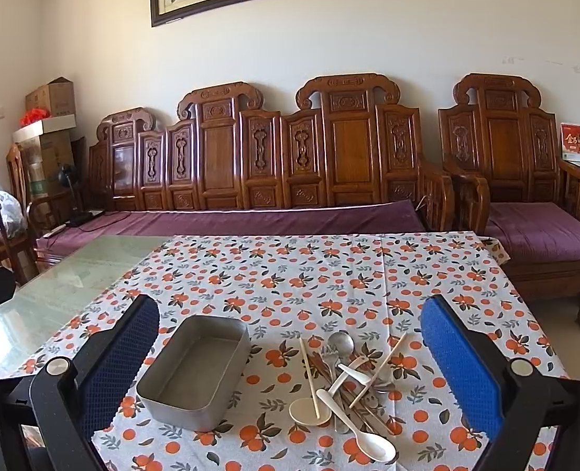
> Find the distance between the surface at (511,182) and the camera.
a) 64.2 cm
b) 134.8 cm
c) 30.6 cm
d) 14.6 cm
b) 134.8 cm
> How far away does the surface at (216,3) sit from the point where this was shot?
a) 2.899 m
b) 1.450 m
b) 1.450 m
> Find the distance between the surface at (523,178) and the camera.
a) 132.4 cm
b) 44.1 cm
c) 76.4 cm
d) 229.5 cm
a) 132.4 cm
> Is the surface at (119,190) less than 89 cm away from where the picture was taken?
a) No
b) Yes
a) No
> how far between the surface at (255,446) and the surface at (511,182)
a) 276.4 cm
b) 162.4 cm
b) 162.4 cm
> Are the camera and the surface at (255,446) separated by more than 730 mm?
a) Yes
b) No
b) No
